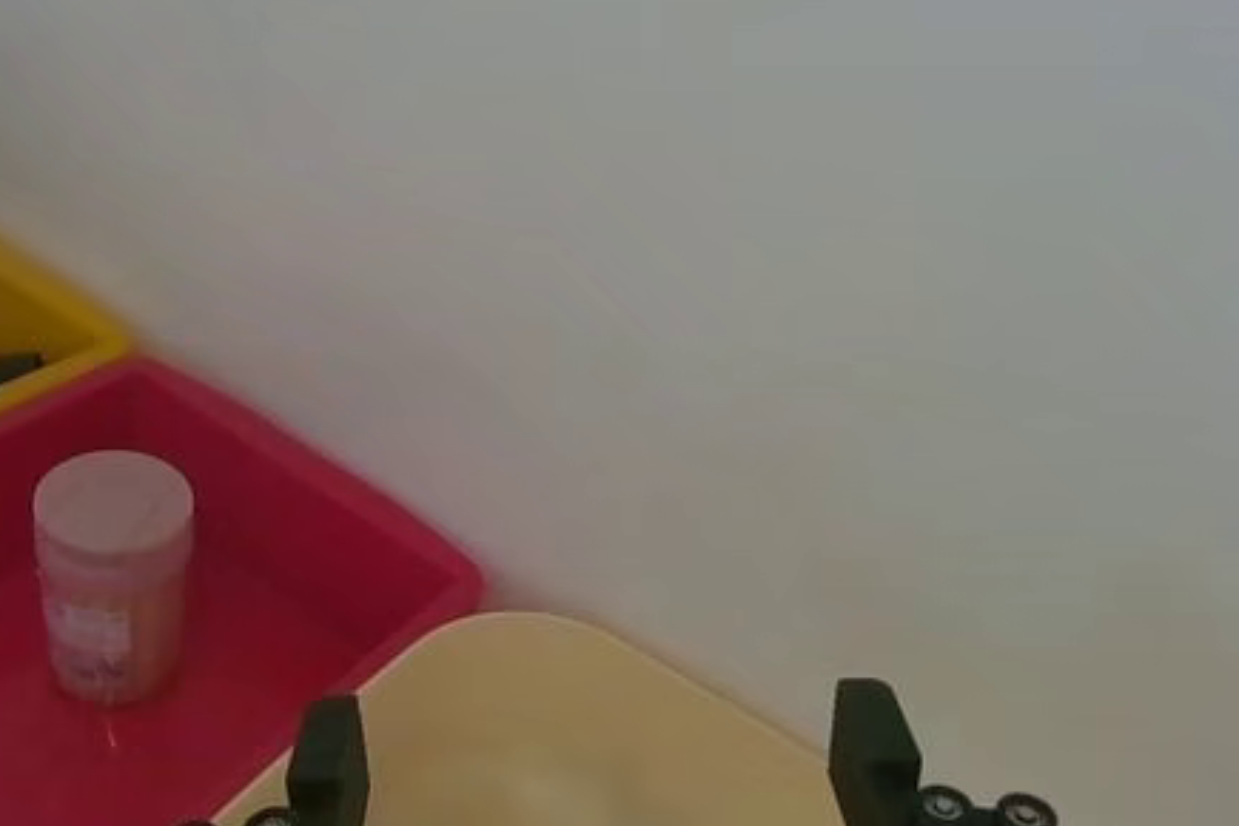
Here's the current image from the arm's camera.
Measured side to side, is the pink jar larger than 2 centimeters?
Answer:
yep
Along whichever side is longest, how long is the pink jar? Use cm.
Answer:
around 9.0 centimeters
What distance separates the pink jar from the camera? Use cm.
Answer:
around 35.9 centimeters
